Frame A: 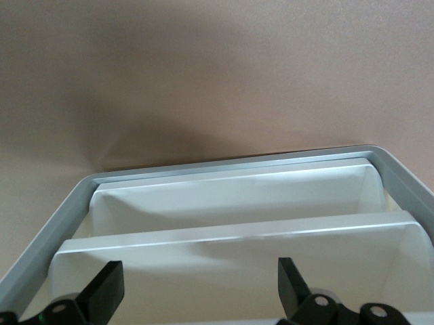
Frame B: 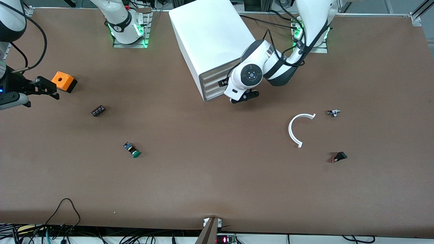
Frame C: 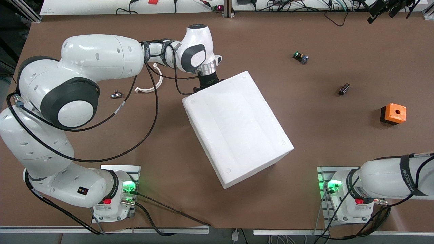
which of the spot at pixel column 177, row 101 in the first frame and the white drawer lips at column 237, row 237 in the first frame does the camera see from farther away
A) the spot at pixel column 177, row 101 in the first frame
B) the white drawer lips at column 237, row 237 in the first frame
A
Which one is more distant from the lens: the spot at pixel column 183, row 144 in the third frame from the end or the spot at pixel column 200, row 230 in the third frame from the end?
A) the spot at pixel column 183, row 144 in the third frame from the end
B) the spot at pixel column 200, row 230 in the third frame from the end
A
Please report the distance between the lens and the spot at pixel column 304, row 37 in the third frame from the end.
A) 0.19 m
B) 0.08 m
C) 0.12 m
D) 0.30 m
A
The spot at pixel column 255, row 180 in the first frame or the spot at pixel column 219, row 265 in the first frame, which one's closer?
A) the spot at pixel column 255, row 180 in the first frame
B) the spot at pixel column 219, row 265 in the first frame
B
